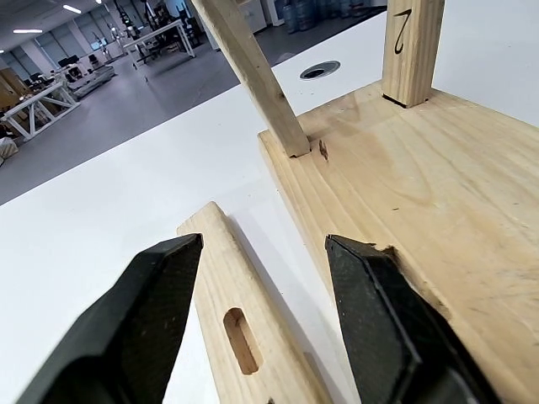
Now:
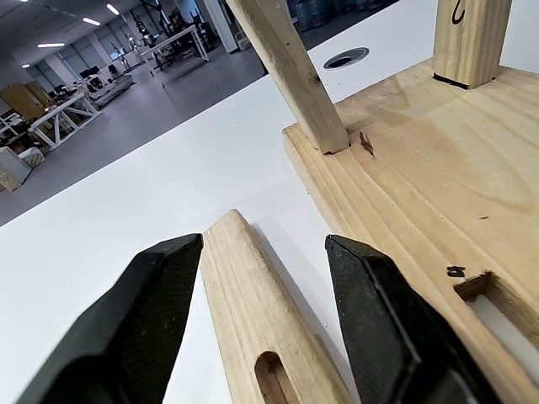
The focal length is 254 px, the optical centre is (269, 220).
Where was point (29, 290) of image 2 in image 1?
[16, 275]
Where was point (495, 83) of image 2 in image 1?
[427, 104]
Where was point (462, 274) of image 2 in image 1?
[373, 248]
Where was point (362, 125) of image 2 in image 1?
[322, 134]
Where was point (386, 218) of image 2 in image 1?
[329, 209]
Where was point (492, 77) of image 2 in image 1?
[425, 99]
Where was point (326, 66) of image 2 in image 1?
[302, 76]
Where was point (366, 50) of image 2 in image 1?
[338, 63]
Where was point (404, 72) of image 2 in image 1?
[361, 90]
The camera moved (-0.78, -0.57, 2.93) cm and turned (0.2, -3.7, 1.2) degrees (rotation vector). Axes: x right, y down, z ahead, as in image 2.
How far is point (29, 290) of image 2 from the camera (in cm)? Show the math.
In image 1: (16, 275)
Lens distortion: small
Corrected for the turn = (16, 275) rotated by (-0.2, 3.7, -1.2) degrees = (48, 278)
Disparity in x = 48 − 29 = 19 px
Pixels from centre = 48 − 269 = -221 px
Depth = (focal length × move right − pixels from centre × move ahead) ÷ disparity = (254 × (-0.78) − (-221) × 2.93) ÷ 19 = (-198.12 − (-647.53)) ÷ 19 = 449.41 ÷ 19 = 23.7 cm
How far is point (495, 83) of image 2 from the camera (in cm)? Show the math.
In image 1: (427, 104)
Lens distortion: small
Corrected for the turn = (427, 104) rotated by (-0.2, 3.7, -1.2) degrees = (448, 96)
Disparity in x = 448 − 495 = -47 px
Pixels from centre = 448 − 269 = 179 px
Depth = (focal length × move right − pixels from centre × move ahead) ÷ disparity = (254 × (-0.78) − 179 × 2.93) ÷ (-47) = (-198.12 − 524.47) ÷ (-47) = -722.59 ÷ (-47) = 15.4 cm
